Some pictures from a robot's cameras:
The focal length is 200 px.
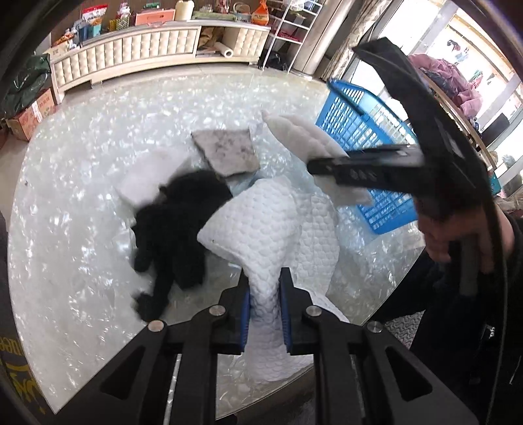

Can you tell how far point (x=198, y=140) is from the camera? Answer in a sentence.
It's roughly 0.257 meters from the lens.
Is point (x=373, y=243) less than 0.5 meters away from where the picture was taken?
yes
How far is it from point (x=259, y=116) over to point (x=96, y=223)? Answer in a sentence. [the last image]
The distance is about 0.321 meters.
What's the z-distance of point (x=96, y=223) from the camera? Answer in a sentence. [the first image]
It's roughly 0.172 meters from the lens.
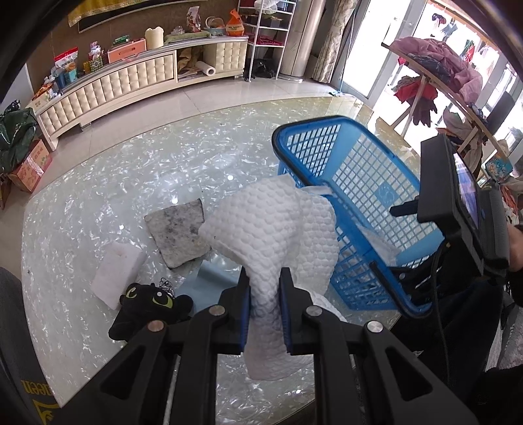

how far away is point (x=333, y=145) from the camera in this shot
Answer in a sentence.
The camera is 0.300 meters from point (x=333, y=145).
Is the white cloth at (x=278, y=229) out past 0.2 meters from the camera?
no
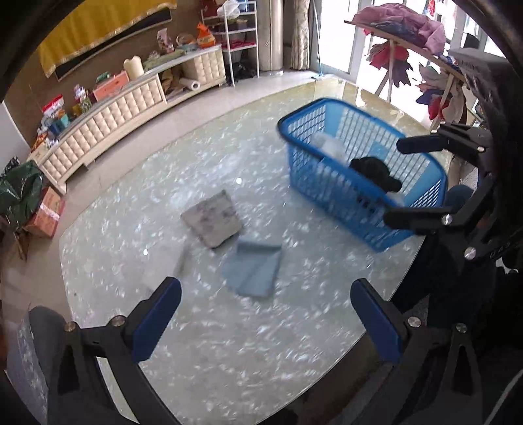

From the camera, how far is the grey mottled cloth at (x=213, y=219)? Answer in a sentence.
I'd estimate 0.328 meters.
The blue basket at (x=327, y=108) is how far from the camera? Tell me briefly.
Looks like 0.317 meters.
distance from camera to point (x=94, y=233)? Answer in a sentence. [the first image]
That's 0.166 meters.
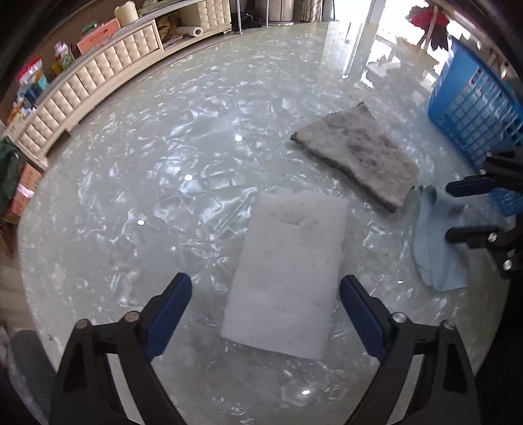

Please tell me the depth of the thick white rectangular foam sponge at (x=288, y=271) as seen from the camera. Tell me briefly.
Somewhere near 0.098 meters.
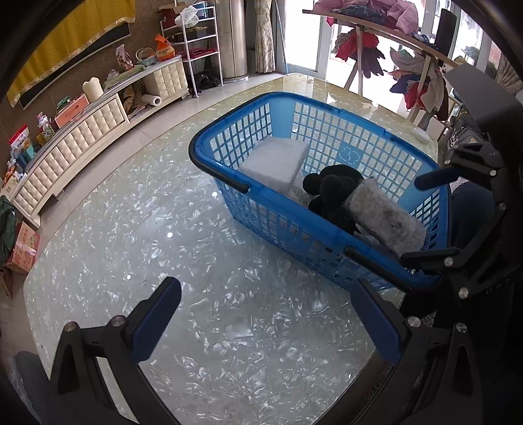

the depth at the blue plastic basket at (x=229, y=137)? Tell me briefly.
Approximately 0.233 meters.
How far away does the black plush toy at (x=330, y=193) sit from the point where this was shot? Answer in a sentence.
I'd estimate 0.184 meters.
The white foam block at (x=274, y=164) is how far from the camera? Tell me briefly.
0.212 meters from the camera.
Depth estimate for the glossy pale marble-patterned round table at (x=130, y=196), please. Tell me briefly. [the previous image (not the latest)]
Looks like 0.124 meters.
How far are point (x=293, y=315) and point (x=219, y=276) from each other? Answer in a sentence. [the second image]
That's roughly 0.179 meters.
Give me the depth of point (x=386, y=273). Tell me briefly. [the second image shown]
0.159 meters or so.
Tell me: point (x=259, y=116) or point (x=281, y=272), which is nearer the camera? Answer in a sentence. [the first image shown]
I'd say point (x=281, y=272).
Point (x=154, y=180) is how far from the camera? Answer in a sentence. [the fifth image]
I'd say 0.336 meters.
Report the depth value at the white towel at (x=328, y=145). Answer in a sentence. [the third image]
That's 0.296 meters.
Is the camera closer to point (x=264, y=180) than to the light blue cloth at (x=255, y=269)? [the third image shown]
no
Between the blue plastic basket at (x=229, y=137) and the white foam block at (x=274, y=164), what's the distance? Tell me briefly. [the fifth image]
Roughly 0.072 meters.
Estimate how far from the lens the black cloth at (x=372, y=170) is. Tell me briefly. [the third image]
Depth: 0.269 meters.
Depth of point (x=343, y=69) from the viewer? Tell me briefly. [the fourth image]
0.185 meters.
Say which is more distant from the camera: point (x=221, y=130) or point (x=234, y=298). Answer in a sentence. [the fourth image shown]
Point (x=221, y=130) lies farther out.
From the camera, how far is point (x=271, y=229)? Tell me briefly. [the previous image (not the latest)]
0.107 meters from the camera.
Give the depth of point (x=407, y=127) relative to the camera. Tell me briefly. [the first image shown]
Around 0.272 meters.
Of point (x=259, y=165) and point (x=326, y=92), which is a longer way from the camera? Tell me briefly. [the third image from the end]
Point (x=326, y=92), I'd say.
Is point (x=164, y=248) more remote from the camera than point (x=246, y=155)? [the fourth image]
no
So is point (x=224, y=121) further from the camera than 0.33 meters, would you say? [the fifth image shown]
no
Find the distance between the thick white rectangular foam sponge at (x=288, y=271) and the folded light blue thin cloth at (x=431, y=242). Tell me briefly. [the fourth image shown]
Best guess: 0.121 meters.
